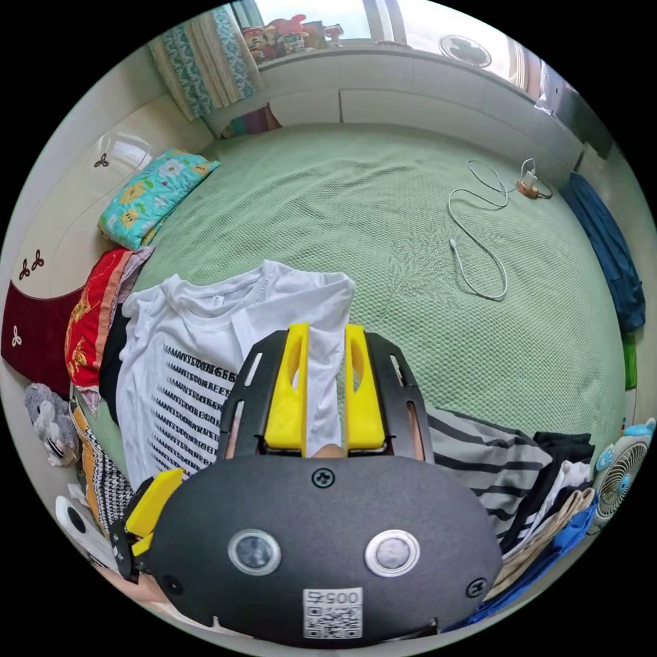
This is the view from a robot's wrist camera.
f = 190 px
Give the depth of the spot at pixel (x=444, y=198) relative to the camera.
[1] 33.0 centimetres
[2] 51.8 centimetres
[1] 33.0 centimetres
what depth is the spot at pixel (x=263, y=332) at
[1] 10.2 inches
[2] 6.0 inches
[1] 10.2 inches
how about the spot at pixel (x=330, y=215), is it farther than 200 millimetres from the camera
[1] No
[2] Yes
[2] Yes
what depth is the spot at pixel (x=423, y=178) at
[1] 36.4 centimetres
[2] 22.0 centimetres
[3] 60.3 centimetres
[1] 36.4 centimetres
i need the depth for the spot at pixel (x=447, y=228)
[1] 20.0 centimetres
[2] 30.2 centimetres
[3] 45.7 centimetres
[2] 30.2 centimetres
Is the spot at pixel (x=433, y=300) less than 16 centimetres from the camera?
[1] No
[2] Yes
[1] No
